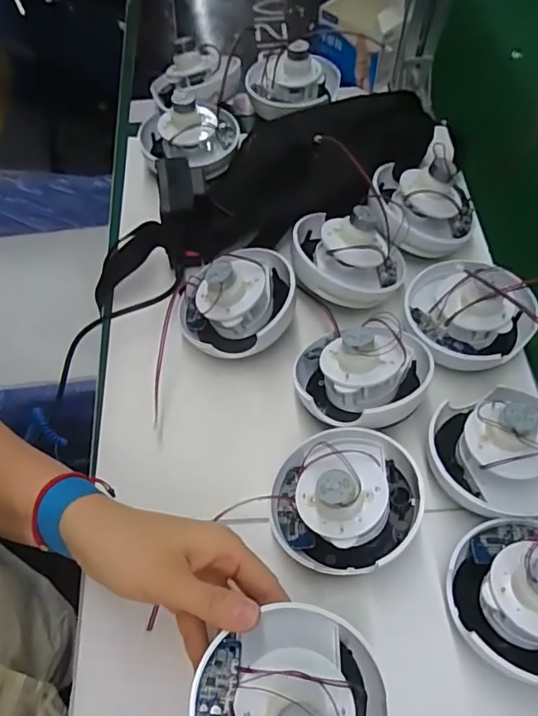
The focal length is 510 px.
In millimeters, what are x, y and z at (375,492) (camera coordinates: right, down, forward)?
(72, 94, 339)

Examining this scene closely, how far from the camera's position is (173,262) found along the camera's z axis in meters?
0.512

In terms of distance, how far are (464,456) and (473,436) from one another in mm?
20

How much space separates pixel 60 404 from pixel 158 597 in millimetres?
428

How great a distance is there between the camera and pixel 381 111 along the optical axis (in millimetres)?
578

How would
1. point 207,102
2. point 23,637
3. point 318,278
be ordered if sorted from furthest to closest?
point 207,102 → point 318,278 → point 23,637

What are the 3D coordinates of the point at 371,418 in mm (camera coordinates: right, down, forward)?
(76, 50, 384)

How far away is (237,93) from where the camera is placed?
692 mm

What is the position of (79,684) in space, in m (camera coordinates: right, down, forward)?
(-0.130, 0.226, 0.316)

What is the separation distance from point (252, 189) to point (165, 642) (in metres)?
0.404

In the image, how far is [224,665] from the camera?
0.860 ft

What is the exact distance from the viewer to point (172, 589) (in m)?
0.266

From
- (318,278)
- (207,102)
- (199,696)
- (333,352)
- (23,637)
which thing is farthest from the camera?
(207,102)

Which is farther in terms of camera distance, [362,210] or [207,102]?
[207,102]

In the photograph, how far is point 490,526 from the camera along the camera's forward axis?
35.3 centimetres

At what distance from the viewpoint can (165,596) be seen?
0.266 metres

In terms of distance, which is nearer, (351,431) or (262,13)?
(351,431)

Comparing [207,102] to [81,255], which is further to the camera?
[81,255]

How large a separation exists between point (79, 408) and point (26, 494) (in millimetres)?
345

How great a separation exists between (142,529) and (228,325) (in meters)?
0.204

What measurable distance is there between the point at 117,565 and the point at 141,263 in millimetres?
312

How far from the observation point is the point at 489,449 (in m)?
0.362

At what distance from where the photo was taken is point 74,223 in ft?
2.980
